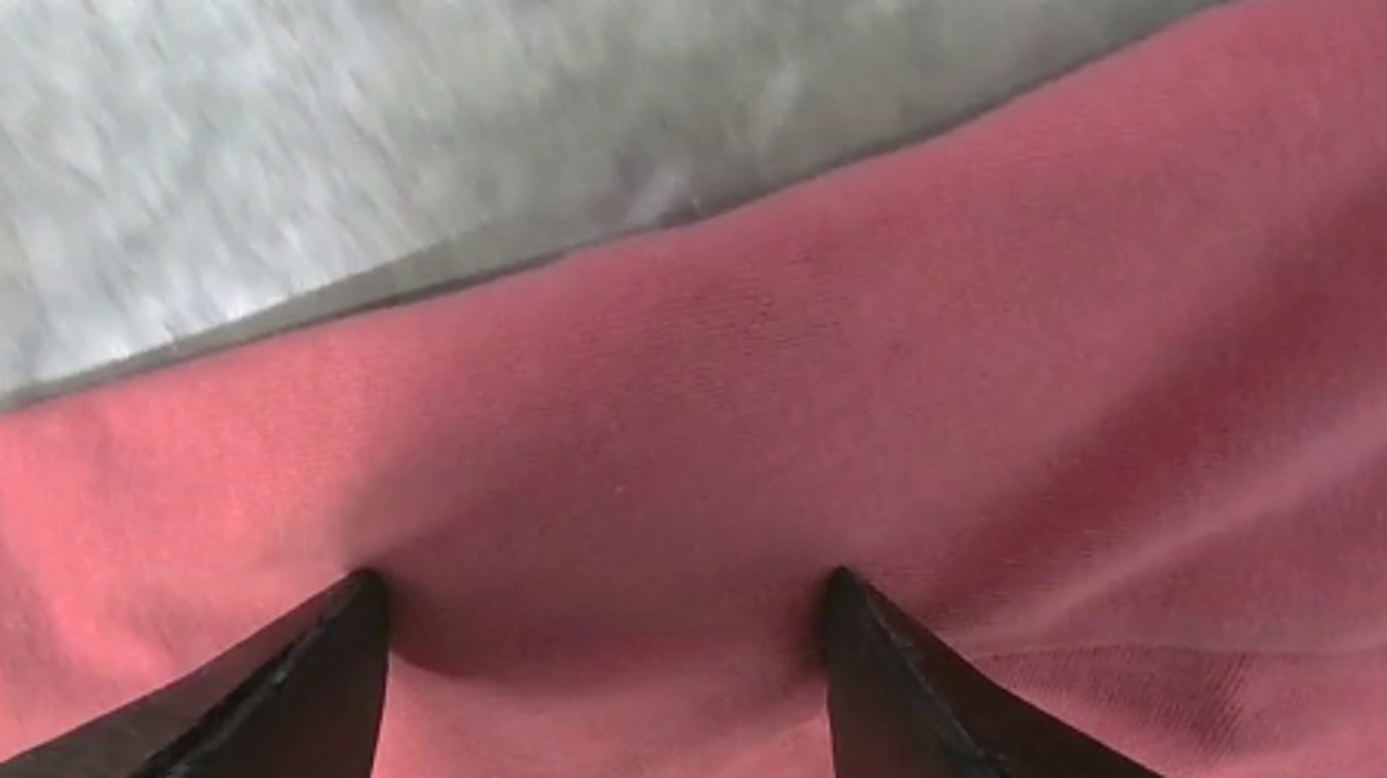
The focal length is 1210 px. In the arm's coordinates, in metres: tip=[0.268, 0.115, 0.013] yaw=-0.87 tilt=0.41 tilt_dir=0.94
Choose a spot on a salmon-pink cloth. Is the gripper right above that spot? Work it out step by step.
Salmon-pink cloth: at (1180, 378)
Where the gripper would land: (600, 611)
Offset right in the picture: about 0.062 m
Offset up in the picture: about 0.034 m
Picture right, in the arm's axes = (cos(yaw), sin(yaw)) = (cos(-0.87), sin(-0.87)) = (0.645, -0.764)
Picture up, in the arm's axes = (-sin(yaw), cos(yaw)) = (0.764, 0.645)
Move = offset right * picture right + offset up * picture up = 0.062 * (0.645, -0.764) + 0.034 * (0.764, 0.645) = (0.066, -0.025) m
Goal = tip + move = (0.268, 0.115) + (0.066, -0.025) = (0.334, 0.090) m
Length of the move = sqrt(0.066^2 + (-0.025)^2) = 0.071 m
Lined up (within 0.02 m)? 0.071 >= 0.02, so no
